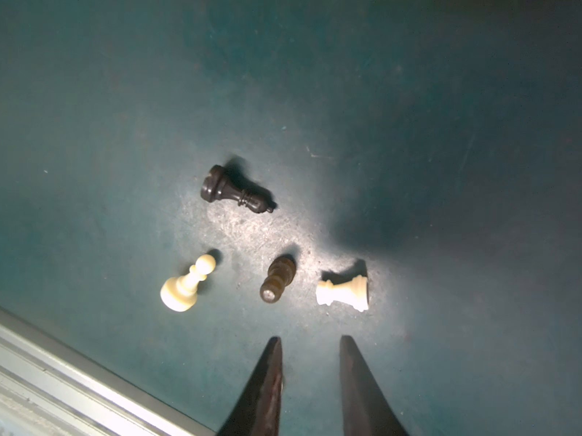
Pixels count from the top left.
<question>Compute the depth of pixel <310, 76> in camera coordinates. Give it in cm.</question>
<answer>12.5 centimeters.</answer>
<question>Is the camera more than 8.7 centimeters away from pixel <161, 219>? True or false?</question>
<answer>True.</answer>
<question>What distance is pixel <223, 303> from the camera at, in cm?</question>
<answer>16.8 centimeters.</answer>
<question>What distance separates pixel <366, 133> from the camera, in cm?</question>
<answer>12.5 centimeters.</answer>
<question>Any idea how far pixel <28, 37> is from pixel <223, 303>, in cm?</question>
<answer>19.4 centimeters.</answer>
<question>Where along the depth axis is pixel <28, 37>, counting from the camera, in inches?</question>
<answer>6.1 inches.</answer>
